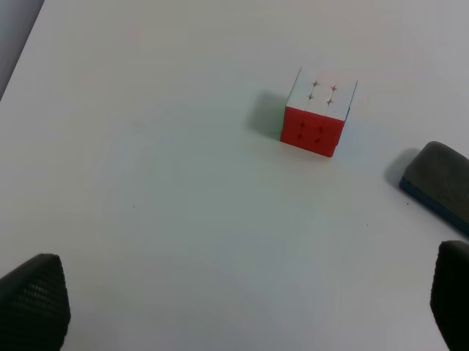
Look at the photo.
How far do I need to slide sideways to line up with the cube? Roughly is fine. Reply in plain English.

The left-right offset of the cube with respect to the end effector is 76 millimeters right.

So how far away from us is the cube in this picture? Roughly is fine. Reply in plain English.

The cube sits 411 millimeters from the camera.

